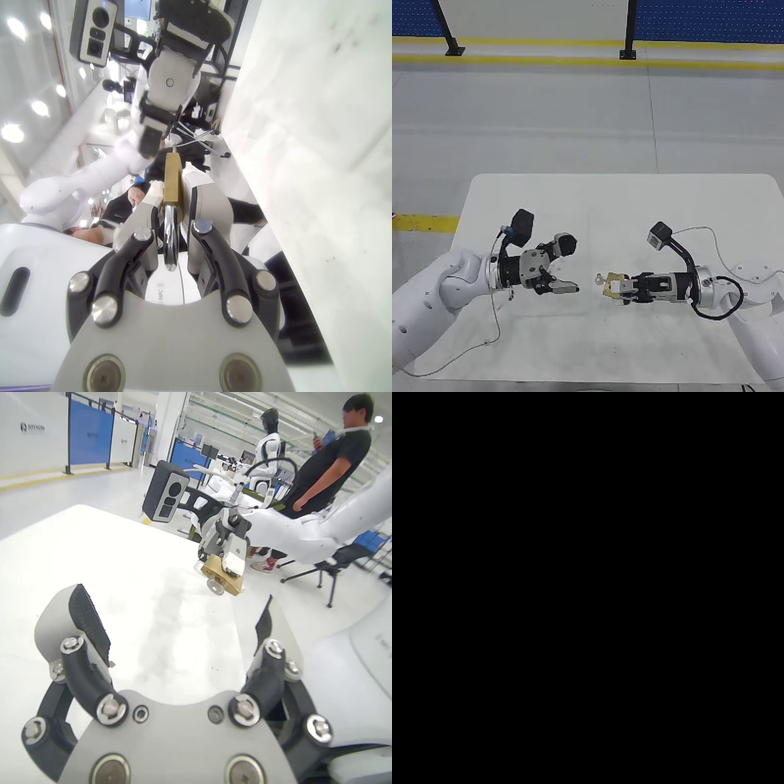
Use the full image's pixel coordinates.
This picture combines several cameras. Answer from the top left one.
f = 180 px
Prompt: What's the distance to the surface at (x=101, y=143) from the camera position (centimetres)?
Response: It's 435.2 cm away.

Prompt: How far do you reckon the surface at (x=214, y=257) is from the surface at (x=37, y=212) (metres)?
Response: Close to 0.482 m.

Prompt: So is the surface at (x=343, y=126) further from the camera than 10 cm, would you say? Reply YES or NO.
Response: YES.

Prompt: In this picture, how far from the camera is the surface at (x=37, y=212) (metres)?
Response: Its depth is about 0.376 m.

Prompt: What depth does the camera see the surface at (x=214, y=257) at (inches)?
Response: Its depth is about 2.9 in.

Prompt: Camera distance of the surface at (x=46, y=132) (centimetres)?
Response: I'd say 387.5 cm.

